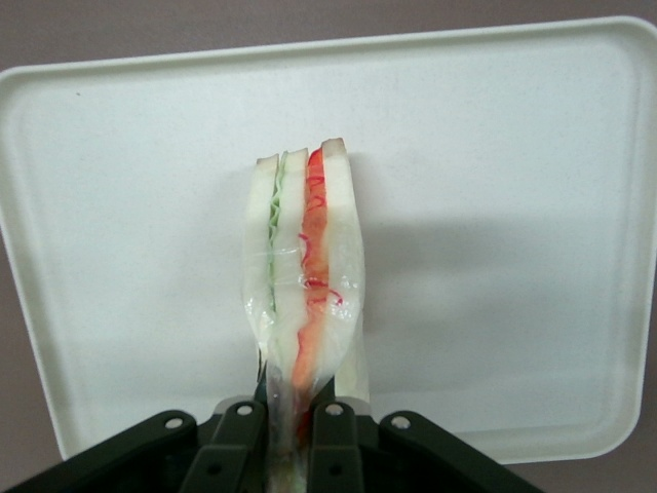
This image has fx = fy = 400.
**Question:** Say whether point (464, 331) is located less than 24 inches from the camera that shot this.
**Answer:** Yes

**Question:** How far into the scene is the tray located at (512, 205), counting from the camera, in inches? Tell me briefly.
**Answer:** The depth at the tray located at (512, 205) is 9.3 inches.

**Question:** So how far away from us is the sandwich located at (307, 267) in this picture, in inches? Use a full sentence.
**Answer:** From the viewpoint of this photo, the sandwich located at (307, 267) is 5.9 inches away.

**Question:** how far the tray located at (512, 205) from point (425, 196)
In inches, please. Use a full sentence.
**Answer:** A straight line from the tray located at (512, 205) to point (425, 196) would be 2.1 inches long.

**Question:** Any idea how far the sandwich located at (307, 267) is from point (464, 331), in inches? Use a full sentence.
**Answer:** The estimated distance from point (464, 331) to the sandwich located at (307, 267) is 5.8 inches.

**Question:** Is the separation between point (154, 248) and the camera under 17 inches?
**Answer:** Yes

**Question:** How do point (53, 171) and point (233, 403) compare, which is closer to the camera? Use a full sentence.
**Answer:** Of point (53, 171) and point (233, 403), nearest the camera position is point (233, 403).

**Question:** How far back from the lens is point (105, 117), in inches? Use a full sentence.
**Answer:** The distance between the camera and point (105, 117) comes out to 8.9 inches.

